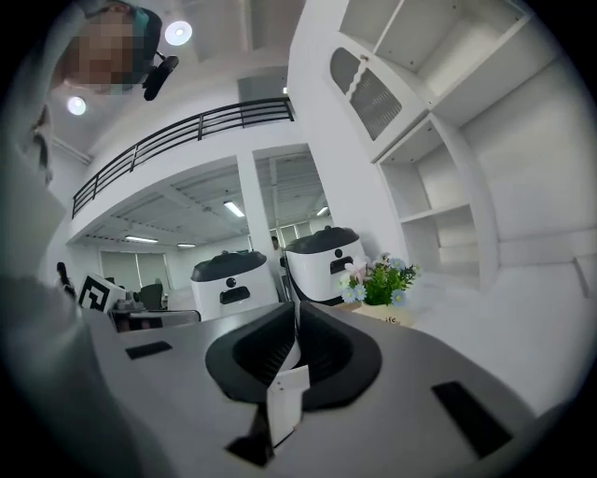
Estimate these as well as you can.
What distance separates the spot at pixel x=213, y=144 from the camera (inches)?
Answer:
60.7 inches
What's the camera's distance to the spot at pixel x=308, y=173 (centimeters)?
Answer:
308.3 centimeters
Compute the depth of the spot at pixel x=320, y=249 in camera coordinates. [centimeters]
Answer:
82.1 centimeters
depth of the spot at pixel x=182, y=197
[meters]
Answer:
2.315 meters
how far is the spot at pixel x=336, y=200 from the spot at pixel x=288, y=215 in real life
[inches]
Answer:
183.3 inches
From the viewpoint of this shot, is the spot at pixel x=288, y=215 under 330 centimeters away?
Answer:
no
